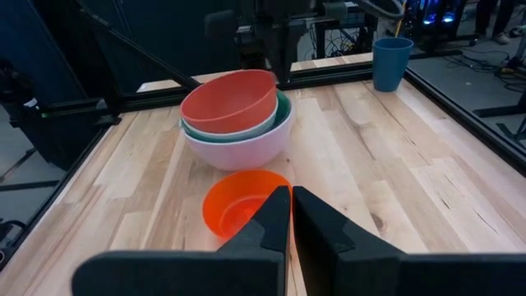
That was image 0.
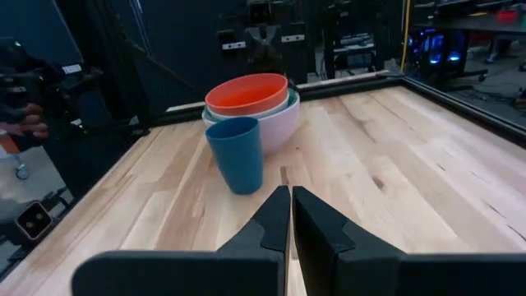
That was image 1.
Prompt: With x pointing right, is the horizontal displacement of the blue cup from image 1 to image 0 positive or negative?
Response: positive

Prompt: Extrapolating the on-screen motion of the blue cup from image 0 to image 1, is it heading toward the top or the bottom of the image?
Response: the bottom

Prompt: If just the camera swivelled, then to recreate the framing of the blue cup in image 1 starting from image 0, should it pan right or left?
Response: right

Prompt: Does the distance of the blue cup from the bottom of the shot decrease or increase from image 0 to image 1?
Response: decrease

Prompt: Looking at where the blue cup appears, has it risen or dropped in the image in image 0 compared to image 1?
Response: risen

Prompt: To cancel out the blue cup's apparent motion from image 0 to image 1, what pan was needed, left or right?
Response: left

